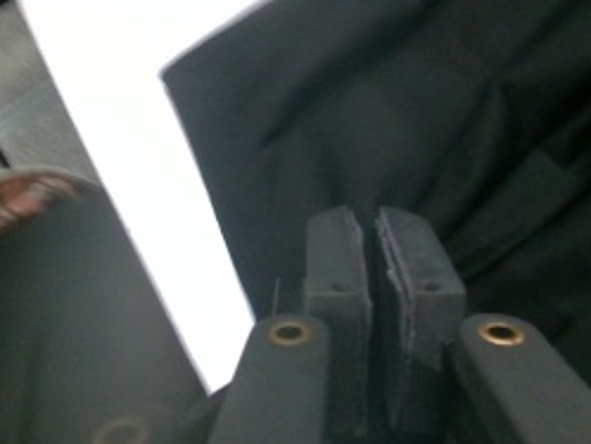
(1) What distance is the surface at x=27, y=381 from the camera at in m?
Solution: 0.265
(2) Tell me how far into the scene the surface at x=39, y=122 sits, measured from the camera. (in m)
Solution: 1.266
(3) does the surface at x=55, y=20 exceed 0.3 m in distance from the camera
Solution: No.
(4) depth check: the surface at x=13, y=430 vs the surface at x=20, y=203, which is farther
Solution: surface at x=20, y=203
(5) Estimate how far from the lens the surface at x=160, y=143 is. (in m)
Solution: 0.171
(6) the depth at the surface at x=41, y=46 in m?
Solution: 0.210
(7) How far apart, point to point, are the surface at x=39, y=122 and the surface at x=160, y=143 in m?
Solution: 1.254
